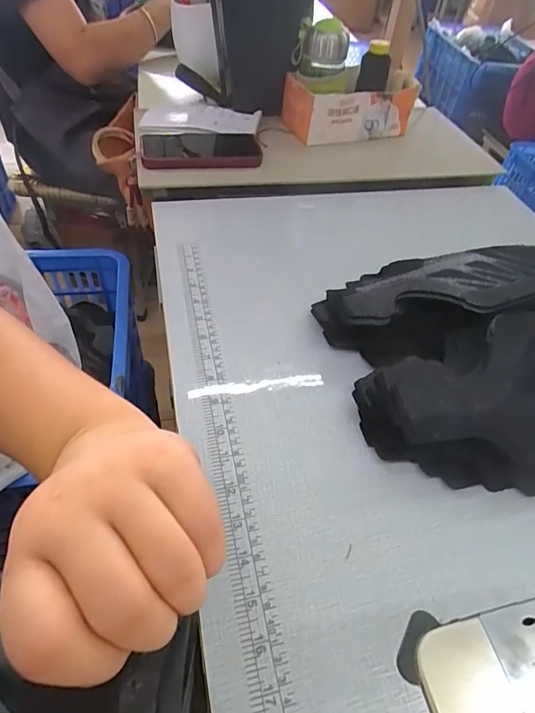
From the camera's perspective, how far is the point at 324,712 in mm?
251

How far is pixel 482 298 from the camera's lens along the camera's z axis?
0.39 m

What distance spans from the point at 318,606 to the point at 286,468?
0.10 metres

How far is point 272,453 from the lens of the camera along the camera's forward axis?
0.35m

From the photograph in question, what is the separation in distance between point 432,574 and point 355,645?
73 millimetres

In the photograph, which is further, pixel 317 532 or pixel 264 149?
pixel 264 149

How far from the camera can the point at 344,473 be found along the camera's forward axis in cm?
34.6

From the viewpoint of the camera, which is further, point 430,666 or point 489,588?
point 489,588

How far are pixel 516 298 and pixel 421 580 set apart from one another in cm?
25.7

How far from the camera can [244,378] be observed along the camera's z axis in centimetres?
39.6

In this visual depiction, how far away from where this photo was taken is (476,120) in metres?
1.64

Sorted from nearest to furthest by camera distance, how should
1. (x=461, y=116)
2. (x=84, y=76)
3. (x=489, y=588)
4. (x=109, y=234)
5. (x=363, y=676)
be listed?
(x=363, y=676)
(x=489, y=588)
(x=84, y=76)
(x=109, y=234)
(x=461, y=116)

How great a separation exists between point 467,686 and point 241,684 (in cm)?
13.9

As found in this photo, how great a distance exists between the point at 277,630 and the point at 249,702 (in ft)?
0.13

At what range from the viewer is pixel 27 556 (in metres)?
0.14

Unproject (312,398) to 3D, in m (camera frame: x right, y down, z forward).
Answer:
(0.041, 0.038, 0.391)

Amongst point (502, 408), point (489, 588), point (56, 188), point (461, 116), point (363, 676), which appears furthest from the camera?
point (461, 116)

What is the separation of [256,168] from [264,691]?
0.57 m

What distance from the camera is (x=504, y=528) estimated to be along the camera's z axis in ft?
1.07

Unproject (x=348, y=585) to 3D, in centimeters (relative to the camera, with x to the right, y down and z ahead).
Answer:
(5.6, 15.7, 29.5)

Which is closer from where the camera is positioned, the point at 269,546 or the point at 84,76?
the point at 269,546

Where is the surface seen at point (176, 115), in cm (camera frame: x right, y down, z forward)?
(-14.3, -37.8, 67.3)

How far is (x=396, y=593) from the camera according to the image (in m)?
0.29
